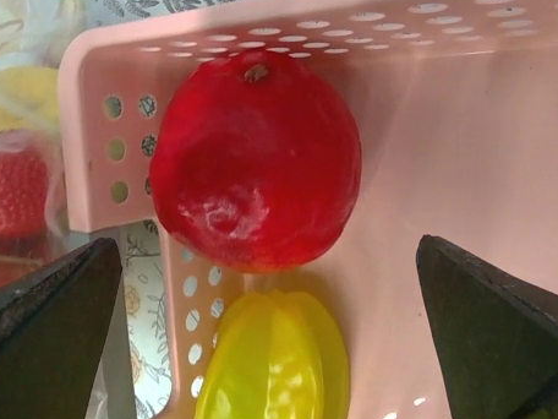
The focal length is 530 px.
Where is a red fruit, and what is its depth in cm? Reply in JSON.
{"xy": [256, 163], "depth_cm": 15.5}
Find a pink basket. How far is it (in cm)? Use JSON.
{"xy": [556, 71], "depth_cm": 17.0}
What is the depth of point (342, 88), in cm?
20.9
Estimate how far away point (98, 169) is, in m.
0.177
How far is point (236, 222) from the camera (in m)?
0.158
